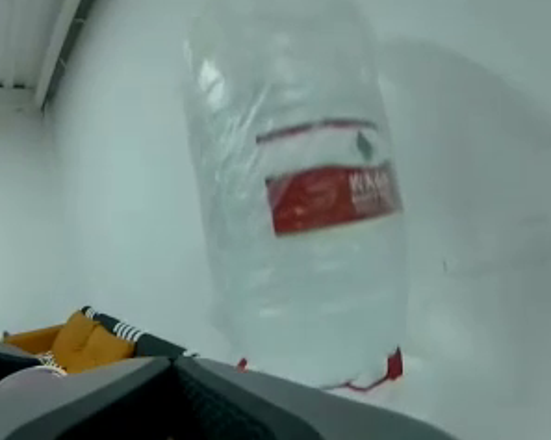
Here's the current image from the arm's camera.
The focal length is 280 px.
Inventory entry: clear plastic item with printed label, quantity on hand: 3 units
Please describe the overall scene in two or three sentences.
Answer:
A large, translucent plastic object with red markings dominates the view in front of a plain, pale wall. Dark grey parts, apparently belonging to the gripper, extend along the bottom edge. At the lower left are mustard-yellow and black items, some with white stripes.
Depth of the red label located at (x=331, y=195) from the viewer, in inches? Digits only.
Answer:
10.5
Has the spot at (x=396, y=262) got more than 9 inches of space between it and the camera?
Answer:
Yes.
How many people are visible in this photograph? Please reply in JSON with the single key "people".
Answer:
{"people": 0}
the depth at the spot at (x=149, y=51), in inches? Digits only.
Answer:
38.0
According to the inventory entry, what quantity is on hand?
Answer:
3 units
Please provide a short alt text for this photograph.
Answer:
A clear, cylindrical plastic item with a red label stands out against a pale wall.
